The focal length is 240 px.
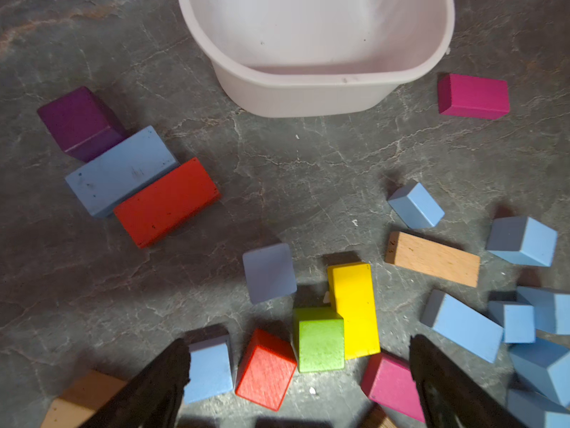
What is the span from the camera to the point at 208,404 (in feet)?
0.56

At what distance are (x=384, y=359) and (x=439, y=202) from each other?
13.0cm

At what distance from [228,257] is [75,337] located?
105mm

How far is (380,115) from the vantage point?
0.20 metres

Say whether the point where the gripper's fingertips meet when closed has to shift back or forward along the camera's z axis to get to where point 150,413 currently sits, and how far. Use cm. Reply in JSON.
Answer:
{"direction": "back", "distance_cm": 2.0}

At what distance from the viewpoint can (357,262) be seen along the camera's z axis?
19.0cm

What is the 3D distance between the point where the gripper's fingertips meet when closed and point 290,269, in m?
0.06

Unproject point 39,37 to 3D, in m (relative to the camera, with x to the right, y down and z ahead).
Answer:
(-0.171, -0.116, 0.178)

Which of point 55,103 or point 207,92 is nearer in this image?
point 55,103

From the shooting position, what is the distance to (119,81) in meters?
0.18

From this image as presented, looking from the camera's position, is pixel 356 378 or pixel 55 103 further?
pixel 356 378

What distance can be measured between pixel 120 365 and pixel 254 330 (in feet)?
0.29

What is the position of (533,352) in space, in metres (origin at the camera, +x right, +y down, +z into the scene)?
(0.207, 0.107, 0.187)

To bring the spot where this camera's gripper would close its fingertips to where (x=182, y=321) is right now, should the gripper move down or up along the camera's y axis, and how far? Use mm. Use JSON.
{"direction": "down", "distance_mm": 20}

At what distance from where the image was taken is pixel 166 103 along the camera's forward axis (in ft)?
0.60

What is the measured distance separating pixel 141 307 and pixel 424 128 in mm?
261

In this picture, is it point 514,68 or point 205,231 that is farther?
point 514,68

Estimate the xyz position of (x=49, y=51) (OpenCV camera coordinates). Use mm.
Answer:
(-164, -107, 178)

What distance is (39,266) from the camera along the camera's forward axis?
16.6cm

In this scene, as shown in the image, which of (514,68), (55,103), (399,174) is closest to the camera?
(55,103)

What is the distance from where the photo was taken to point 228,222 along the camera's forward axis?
18.2 cm

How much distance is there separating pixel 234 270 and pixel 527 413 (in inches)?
10.03

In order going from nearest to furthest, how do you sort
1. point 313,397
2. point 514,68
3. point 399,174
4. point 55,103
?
point 55,103 → point 313,397 → point 399,174 → point 514,68

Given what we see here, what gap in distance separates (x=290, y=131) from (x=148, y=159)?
0.10m

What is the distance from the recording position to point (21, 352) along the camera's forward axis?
6.33 inches

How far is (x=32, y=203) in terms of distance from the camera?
0.553ft

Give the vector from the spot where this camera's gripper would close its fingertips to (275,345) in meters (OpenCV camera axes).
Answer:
(-0.012, 0.031, 0.063)
